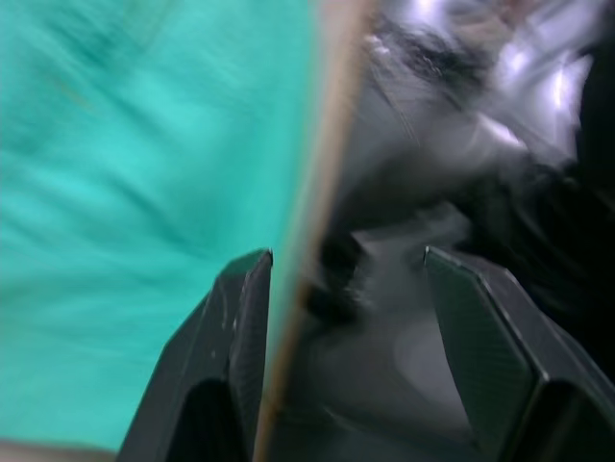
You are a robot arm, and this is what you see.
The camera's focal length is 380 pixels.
What is the distance between the surface at (241,347) and the surface at (479,411), measured point to point? A rough figure will do. approximately 2 in
Where along the depth axis is the surface at (256,262), counting from the camera? A rough figure will do. approximately 3 in
Distance of the surface at (258,304) from the lens? A rough figure will do. approximately 3 in
Can you tell how far the surface at (174,260) is from the camera? A rough figure will do. approximately 5 in
Say the depth of the surface at (479,411). A rough figure will do. approximately 3 in
I need to know: is the surface at (241,347) nearer the camera than the surface at (437,269) is? yep
If you measured straight from the surface at (256,262) to the surface at (174,260) with a ruler, what would you get? A rough figure will do. approximately 3 in
Is the surface at (223,428) more than 1 in from where the picture was taken? yep
